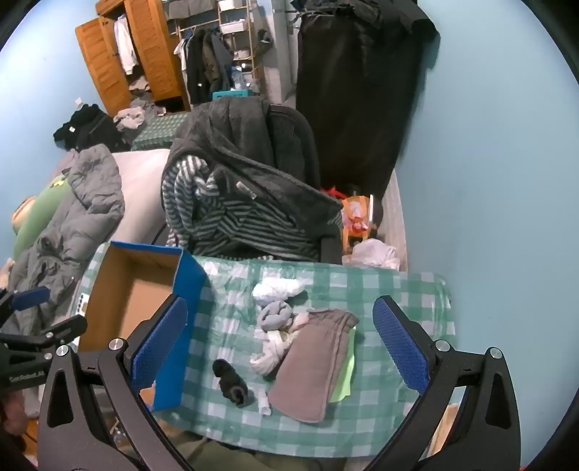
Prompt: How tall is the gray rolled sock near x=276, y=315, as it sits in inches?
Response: 1.7 inches

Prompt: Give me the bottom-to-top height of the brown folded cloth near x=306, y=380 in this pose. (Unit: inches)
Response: 2.7 inches

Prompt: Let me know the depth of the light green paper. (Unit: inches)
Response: 12.2 inches

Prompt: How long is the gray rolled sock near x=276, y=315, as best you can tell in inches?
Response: 2.7 inches

